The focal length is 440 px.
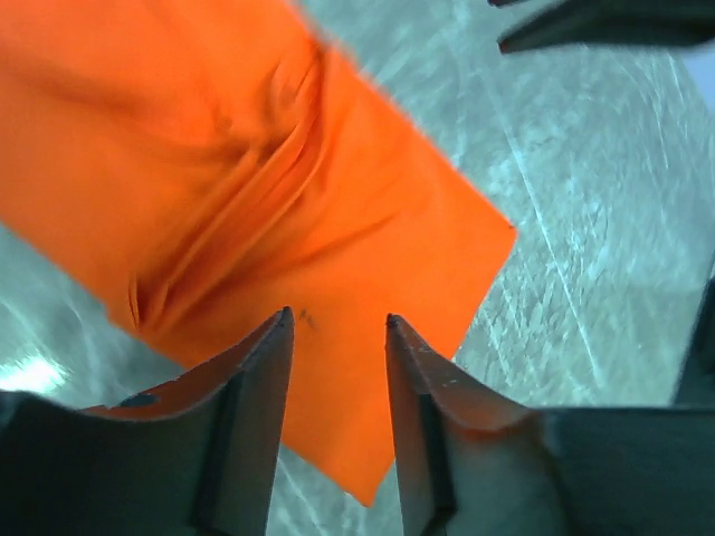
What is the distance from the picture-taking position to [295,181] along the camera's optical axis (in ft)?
0.785

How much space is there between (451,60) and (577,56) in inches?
7.65

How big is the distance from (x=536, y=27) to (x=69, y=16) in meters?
0.212

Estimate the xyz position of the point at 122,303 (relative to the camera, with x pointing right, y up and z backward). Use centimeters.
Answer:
(-9.6, -1.3, -17.8)

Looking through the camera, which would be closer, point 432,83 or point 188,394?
point 188,394

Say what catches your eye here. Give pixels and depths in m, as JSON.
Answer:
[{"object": "bright orange cloth t-shirt", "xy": [225, 168], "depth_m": 0.225}]

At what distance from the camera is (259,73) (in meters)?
0.255

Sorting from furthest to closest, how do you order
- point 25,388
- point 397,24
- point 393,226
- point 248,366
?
point 397,24 → point 393,226 → point 25,388 → point 248,366

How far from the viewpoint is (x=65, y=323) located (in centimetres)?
19.8

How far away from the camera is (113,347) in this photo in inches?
8.13

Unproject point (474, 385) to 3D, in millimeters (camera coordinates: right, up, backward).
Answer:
(24, -23, -87)

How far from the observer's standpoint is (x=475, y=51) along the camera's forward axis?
1.232 feet

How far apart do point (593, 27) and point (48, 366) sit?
0.260m

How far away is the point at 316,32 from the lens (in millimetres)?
284

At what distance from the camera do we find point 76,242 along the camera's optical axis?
19.9 centimetres

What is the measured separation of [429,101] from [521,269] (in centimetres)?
15.5

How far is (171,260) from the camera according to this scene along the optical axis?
0.191 meters

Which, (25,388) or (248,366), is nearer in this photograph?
(248,366)
